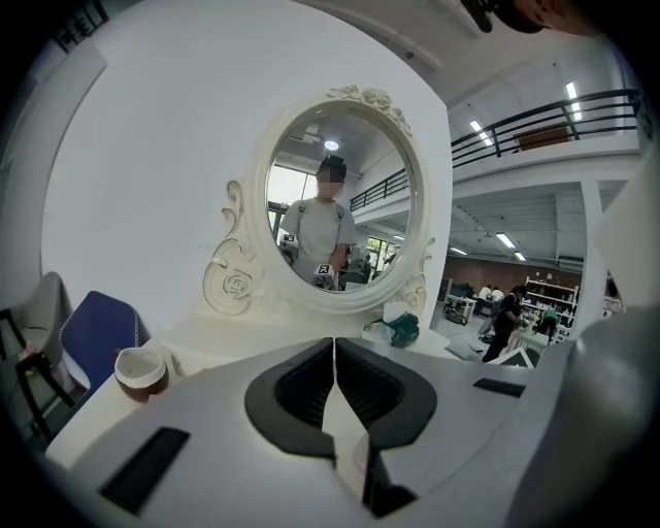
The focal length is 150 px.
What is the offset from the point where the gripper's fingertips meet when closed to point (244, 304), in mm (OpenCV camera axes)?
(-208, 44, 222)

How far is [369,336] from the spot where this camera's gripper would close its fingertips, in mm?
284

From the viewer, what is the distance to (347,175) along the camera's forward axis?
1.348 ft

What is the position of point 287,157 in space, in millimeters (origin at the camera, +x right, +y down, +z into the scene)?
(-109, -269, 343)

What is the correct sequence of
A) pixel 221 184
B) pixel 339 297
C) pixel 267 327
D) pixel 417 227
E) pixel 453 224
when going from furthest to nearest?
pixel 453 224
pixel 417 227
pixel 339 297
pixel 267 327
pixel 221 184

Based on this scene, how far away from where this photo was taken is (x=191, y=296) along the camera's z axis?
0.968 feet

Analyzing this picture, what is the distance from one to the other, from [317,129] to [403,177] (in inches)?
12.21

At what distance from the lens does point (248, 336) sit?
300 mm

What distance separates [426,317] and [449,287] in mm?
3763

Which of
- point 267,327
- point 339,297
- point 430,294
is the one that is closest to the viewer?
point 267,327

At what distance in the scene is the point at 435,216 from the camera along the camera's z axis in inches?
18.99

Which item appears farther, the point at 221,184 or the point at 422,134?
the point at 422,134

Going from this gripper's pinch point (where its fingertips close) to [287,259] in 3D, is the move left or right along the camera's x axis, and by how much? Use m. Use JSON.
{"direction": "left", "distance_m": 0.112}

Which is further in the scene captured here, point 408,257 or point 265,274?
point 408,257

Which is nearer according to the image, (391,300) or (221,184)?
(221,184)

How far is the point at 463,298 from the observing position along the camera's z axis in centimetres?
359.3

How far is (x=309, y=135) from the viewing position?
35.5 cm

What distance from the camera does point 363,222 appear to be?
0.439m

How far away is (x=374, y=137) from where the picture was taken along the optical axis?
410 millimetres

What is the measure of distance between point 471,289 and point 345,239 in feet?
17.449

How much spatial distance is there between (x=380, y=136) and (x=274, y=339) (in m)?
0.657

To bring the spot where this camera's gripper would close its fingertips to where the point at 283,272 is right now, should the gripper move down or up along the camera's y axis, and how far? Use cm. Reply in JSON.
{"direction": "up", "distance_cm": 3.2}

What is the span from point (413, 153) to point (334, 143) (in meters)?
0.257

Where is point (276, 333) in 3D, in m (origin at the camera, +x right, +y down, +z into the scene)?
(-0.126, 0.167, 0.340)

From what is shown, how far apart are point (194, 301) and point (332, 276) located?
356 millimetres

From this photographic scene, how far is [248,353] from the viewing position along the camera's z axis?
25.0 cm

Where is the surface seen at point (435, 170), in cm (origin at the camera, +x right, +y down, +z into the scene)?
(39.8, -35.1, 47.1)
